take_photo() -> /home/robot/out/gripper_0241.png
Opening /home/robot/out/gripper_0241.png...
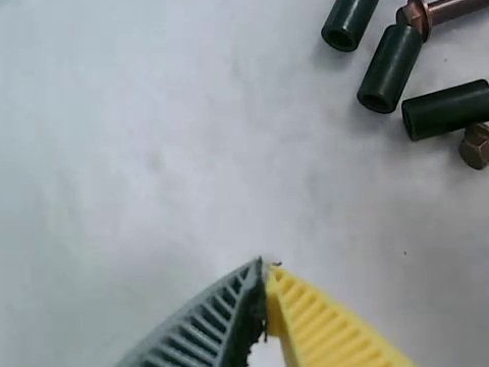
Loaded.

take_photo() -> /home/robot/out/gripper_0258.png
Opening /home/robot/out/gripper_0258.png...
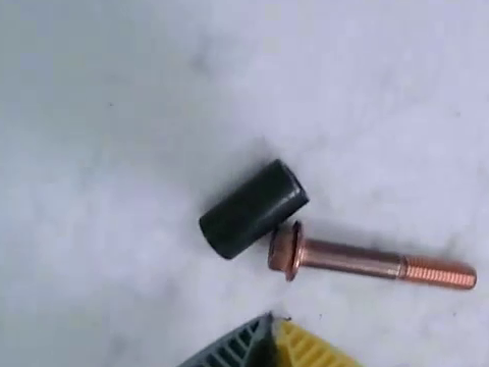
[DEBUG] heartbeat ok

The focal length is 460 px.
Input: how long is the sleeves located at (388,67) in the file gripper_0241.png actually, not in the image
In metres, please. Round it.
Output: 0.04
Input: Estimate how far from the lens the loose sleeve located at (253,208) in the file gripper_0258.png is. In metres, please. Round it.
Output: 0.13
